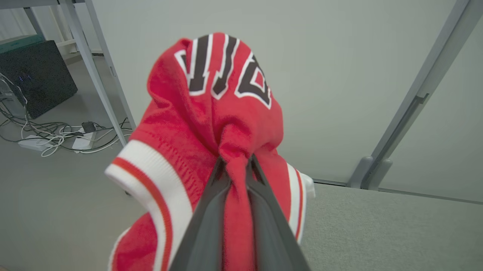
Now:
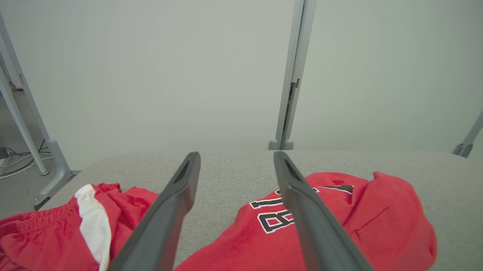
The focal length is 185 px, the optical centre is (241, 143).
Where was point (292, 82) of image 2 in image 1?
[416, 97]
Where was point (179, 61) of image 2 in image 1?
[277, 62]
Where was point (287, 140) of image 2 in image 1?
[385, 160]
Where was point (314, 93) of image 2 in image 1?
[442, 112]
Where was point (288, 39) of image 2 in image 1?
[433, 41]
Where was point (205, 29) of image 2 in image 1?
[320, 23]
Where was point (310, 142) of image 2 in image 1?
[413, 165]
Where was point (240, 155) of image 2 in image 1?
[358, 206]
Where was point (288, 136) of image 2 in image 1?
[387, 155]
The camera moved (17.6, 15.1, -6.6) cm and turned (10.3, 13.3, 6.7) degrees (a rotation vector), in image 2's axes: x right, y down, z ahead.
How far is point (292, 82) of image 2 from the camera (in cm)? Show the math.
In image 1: (416, 97)
Lens distortion: too large to triangulate
Depth by eye ≈ 72.7 cm
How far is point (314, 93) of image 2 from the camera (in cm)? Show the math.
In image 1: (442, 112)
Lens distortion: too large to triangulate
Depth by eye ≈ 74.4 cm
